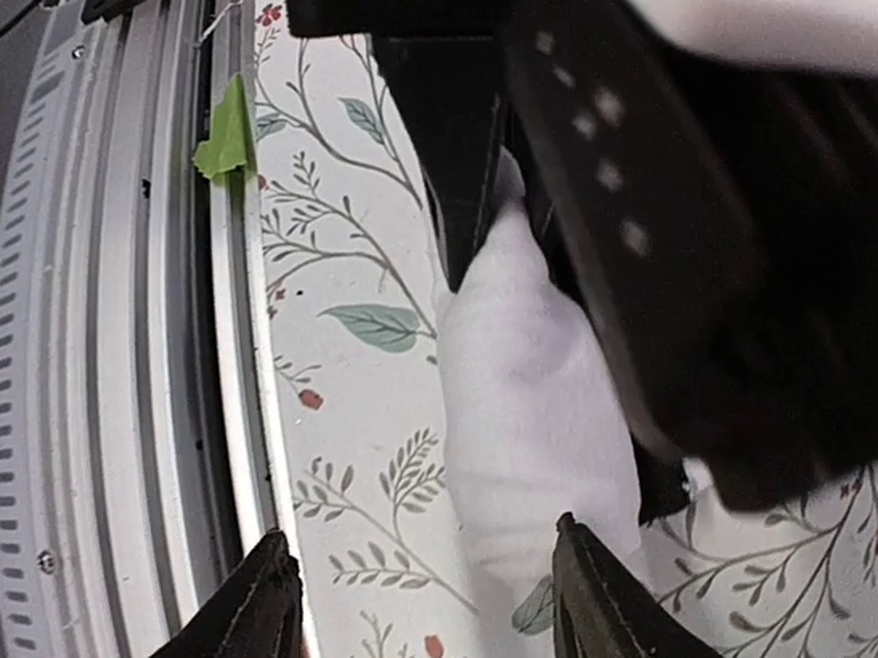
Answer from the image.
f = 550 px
From the end effector fingertips to the white cloth at (538, 446) it is 0.031 m.
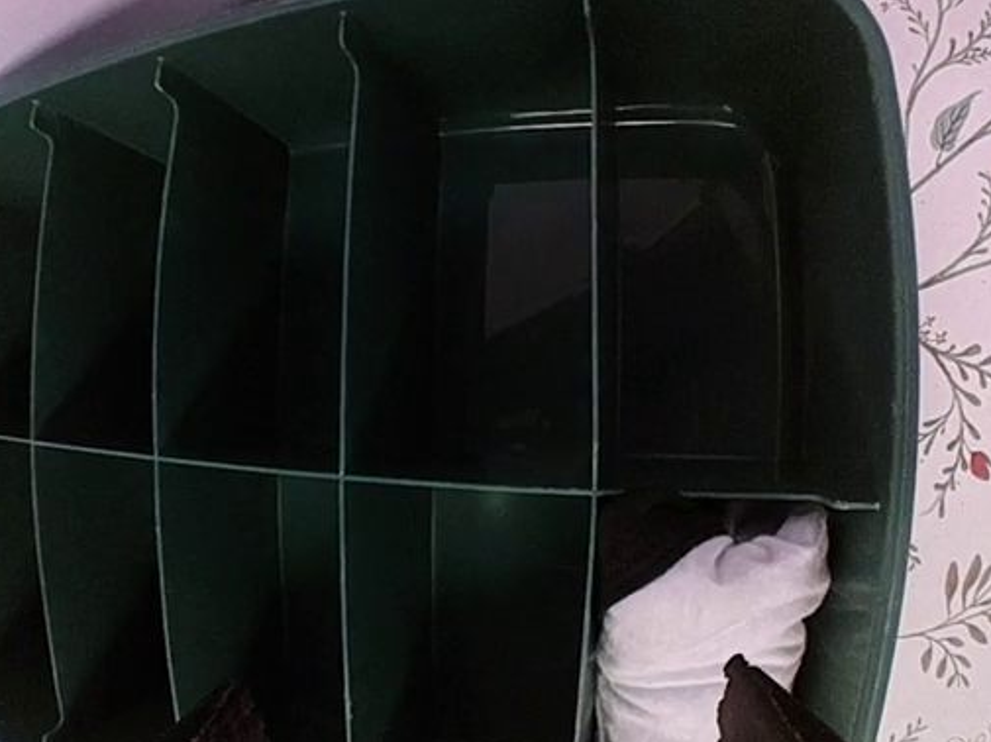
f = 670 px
From the end effector fingertips to the white fabric at (729, 599) it is 0.064 m.
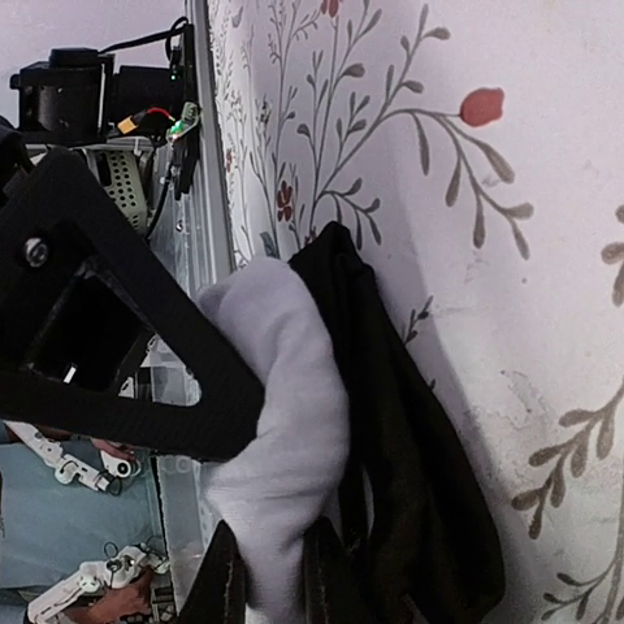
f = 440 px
From the end effector fingertips to the white cloth at (271, 493) it is 0.022 m.
